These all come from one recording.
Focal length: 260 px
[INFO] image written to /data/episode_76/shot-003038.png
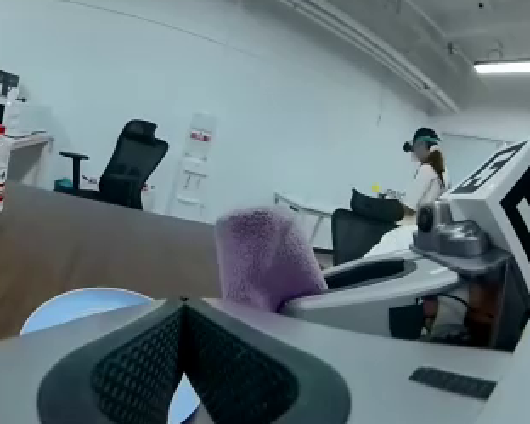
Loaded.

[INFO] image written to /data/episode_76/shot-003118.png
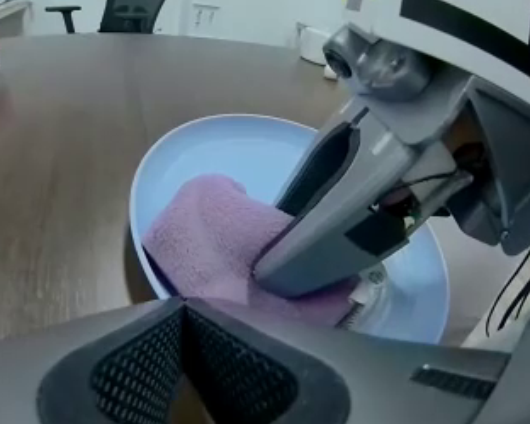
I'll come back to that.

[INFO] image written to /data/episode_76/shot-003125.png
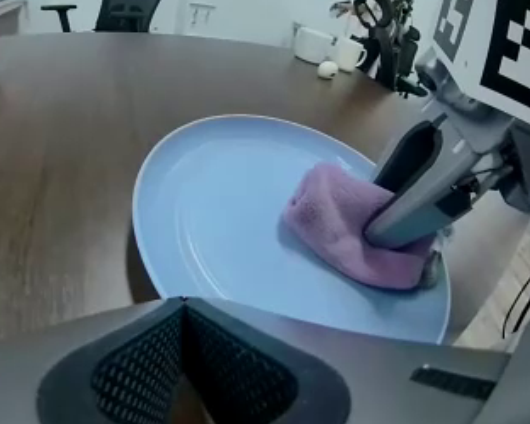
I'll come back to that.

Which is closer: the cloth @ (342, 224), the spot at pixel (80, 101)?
The cloth @ (342, 224)
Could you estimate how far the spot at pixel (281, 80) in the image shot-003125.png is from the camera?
0.51 m
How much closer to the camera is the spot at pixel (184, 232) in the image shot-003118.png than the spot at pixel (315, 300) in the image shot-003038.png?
0.02 m
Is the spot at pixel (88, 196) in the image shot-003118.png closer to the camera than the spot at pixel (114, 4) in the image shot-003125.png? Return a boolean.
True
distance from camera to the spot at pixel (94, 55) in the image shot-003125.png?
0.36 m
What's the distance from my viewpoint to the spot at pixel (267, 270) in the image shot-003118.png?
0.13 m
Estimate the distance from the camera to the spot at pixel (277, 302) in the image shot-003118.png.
0.14 m
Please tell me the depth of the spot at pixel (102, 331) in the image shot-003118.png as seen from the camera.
0.07 m
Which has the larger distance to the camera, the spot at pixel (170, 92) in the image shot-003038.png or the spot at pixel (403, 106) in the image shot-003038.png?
The spot at pixel (403, 106) in the image shot-003038.png
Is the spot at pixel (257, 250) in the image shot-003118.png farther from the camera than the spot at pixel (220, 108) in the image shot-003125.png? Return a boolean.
False
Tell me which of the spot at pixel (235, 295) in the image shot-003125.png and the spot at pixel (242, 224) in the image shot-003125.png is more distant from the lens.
The spot at pixel (242, 224) in the image shot-003125.png
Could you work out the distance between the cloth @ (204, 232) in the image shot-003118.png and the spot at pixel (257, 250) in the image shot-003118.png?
0.03 m
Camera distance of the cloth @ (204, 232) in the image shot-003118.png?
0.13 m
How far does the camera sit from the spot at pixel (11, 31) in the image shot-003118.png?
1.11 m
